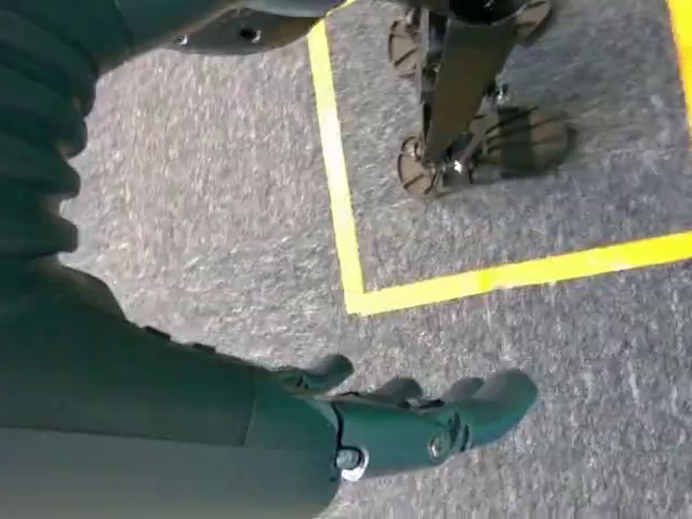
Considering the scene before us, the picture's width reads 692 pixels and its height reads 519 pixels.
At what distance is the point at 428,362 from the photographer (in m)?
0.492

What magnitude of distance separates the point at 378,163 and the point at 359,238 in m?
0.090

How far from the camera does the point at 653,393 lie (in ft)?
1.245

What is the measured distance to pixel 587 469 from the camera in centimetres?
40.2

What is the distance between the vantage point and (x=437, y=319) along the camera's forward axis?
49.1cm

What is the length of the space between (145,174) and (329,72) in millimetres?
357

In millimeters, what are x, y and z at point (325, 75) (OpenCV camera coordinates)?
(-23, -232, 595)

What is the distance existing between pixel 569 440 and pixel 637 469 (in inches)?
2.32

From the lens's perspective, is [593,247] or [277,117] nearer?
[593,247]

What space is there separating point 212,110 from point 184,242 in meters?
0.196

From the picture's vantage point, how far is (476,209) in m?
0.478

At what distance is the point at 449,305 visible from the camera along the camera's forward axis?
486 millimetres

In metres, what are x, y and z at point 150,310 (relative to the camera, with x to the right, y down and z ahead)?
(-0.292, 0.078, 0.736)

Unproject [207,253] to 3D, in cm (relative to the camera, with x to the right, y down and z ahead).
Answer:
(-19.3, -0.8, 68.2)

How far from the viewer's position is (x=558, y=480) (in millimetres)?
414

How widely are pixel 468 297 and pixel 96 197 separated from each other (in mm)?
670

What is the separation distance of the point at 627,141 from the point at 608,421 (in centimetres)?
25.6

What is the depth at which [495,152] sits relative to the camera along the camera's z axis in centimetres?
46.0

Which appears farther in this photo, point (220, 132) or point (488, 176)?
point (220, 132)

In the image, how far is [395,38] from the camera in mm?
536
